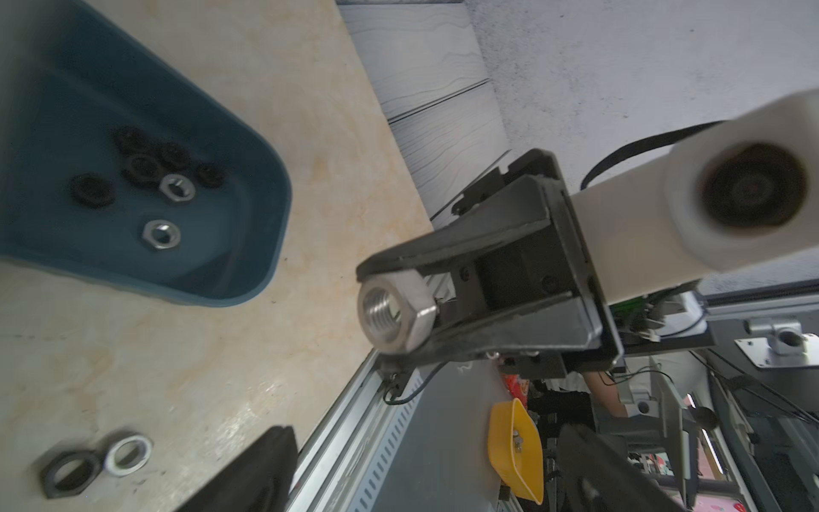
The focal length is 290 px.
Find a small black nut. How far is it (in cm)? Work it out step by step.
Pixel: (143, 173)
Edges: (138, 187), (148, 155)
Apparent size = sqrt((148 - 138)^2 + (187 - 155)^2) = 34 px
Physical size: about 2.7 cm
Depth = focal length * physical size / apparent size = 290 * 2.7 / 34 = 23.0 cm
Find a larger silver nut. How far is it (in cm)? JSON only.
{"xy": [382, 295], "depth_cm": 8.7}
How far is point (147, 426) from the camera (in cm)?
21.9
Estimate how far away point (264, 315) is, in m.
0.311
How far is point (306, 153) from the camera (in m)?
0.406
